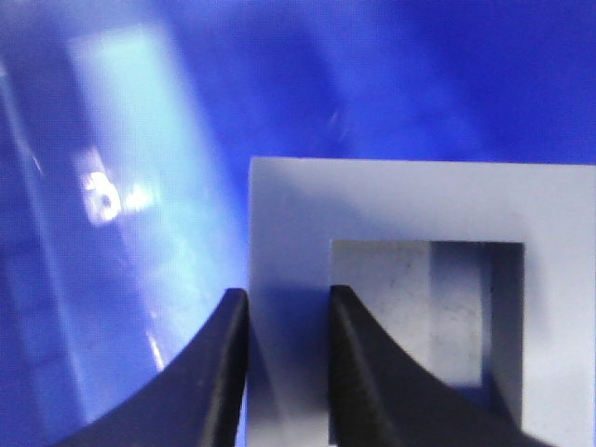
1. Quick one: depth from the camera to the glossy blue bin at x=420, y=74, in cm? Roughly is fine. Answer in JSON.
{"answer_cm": 32}
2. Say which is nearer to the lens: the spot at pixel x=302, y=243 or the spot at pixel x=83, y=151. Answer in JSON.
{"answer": "spot at pixel x=302, y=243"}
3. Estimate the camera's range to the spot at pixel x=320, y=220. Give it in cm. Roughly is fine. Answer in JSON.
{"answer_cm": 11}
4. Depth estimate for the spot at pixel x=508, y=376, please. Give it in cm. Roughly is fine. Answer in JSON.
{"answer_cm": 12}
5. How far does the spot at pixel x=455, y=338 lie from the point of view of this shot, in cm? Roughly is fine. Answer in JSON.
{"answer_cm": 12}
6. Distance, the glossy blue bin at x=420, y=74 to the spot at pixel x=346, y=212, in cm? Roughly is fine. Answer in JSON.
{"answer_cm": 24}
